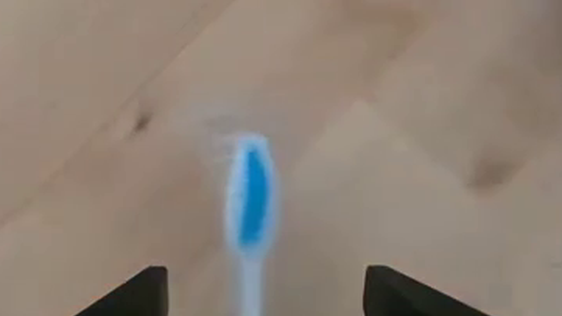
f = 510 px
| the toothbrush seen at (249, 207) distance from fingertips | 0.032 meters |
